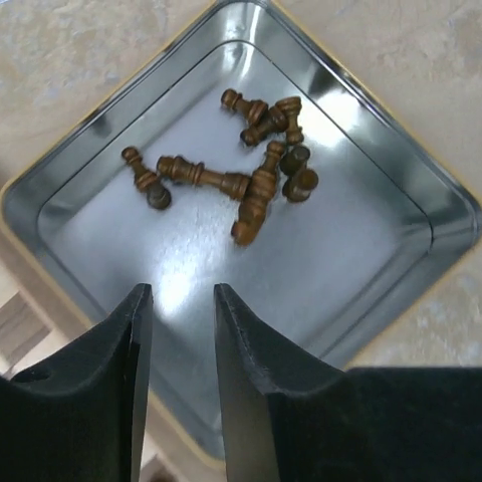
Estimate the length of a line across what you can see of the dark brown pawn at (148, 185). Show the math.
Real size: about 4.2 cm
Edge pixels: (123, 151), (165, 207)
Size in pixels = sqrt((165 - 123)^2 + (207 - 151)^2) = 70 px
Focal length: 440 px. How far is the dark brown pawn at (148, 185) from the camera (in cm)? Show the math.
Distance = focal length * real size / size in pixels = 440 * 4.2 / 70 = 26.4 cm
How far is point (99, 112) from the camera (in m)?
0.231
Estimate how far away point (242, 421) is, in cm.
7.4
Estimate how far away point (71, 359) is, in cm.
8.2
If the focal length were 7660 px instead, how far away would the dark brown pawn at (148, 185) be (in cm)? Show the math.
Distance = focal length * real size / size in pixels = 7660 * 4.2 / 70 = 459.6 cm
